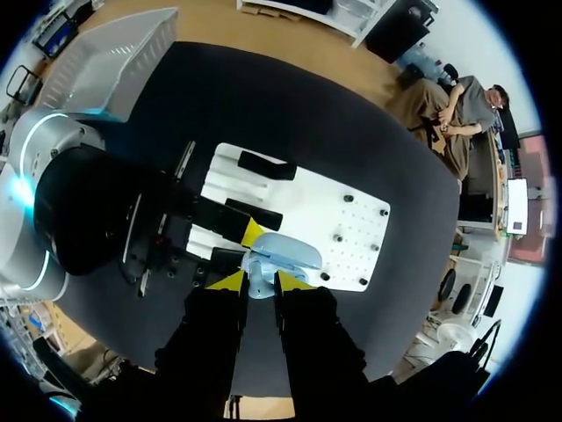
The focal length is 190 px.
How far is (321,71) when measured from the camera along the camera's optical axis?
1.047m

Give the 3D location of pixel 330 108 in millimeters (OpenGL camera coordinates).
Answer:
(101, 160, -265)

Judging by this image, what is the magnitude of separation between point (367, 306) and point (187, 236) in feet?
1.101

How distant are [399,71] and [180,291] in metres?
2.350

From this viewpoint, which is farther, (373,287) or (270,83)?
(373,287)

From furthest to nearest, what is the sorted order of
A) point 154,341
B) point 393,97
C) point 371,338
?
point 393,97, point 371,338, point 154,341

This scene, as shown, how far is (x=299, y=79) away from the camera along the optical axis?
0.257 meters

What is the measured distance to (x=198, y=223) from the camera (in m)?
0.124

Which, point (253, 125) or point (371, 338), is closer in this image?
point (253, 125)

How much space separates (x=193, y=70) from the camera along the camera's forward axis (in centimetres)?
23.0

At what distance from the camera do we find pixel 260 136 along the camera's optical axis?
0.247m

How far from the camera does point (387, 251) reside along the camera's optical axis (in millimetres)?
283

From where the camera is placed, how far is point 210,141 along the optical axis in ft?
0.775

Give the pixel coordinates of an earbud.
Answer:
[261, 278]

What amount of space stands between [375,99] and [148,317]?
169.6cm

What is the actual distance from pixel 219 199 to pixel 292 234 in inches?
4.23

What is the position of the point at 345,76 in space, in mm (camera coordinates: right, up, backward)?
(579, 976, -1077)

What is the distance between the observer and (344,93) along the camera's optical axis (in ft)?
0.887
